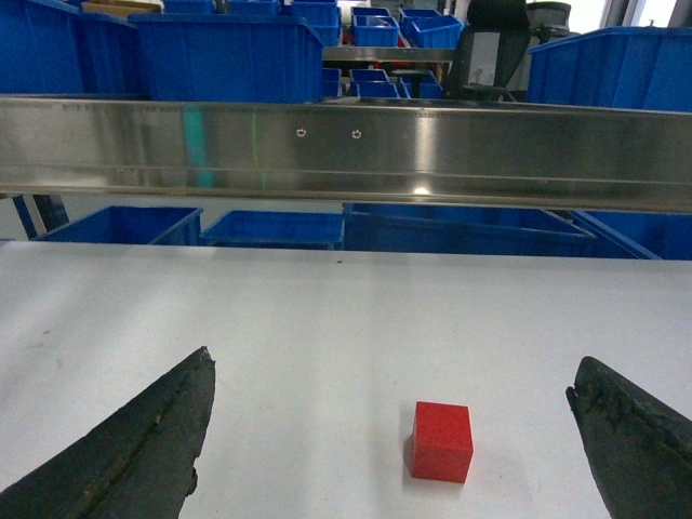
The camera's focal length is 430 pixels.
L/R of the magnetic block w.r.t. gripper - Right.
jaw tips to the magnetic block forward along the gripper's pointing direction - 10.2 cm.
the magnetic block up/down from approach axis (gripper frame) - Down by 15.8 cm.
